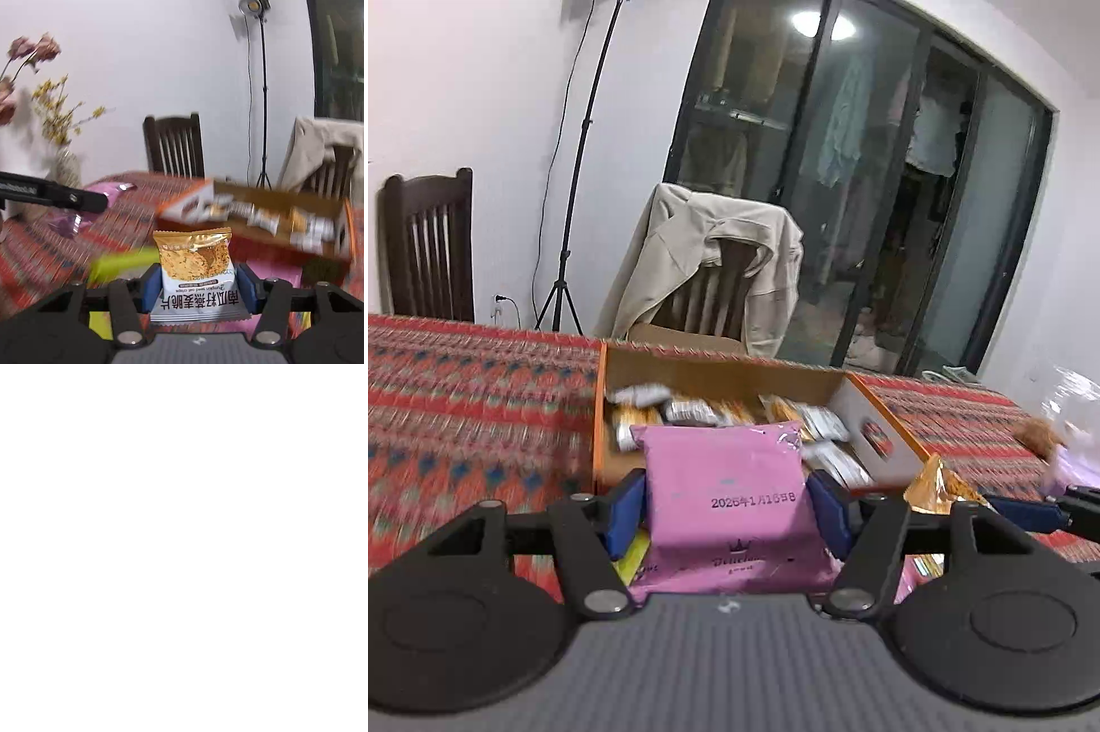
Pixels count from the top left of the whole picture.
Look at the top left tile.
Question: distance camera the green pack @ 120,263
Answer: ~0.338 meters.

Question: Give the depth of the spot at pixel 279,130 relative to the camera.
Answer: ~1.707 meters.

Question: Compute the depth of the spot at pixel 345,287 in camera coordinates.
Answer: ~0.257 meters.

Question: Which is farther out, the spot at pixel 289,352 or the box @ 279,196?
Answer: The box @ 279,196.

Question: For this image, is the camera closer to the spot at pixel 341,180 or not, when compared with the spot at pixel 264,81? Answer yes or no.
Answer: Yes.

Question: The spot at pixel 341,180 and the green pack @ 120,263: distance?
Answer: ~1.177 meters.

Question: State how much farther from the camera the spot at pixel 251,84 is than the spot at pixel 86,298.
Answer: ~1.577 meters.

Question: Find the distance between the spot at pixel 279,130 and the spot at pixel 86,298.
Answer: ~1.868 meters.

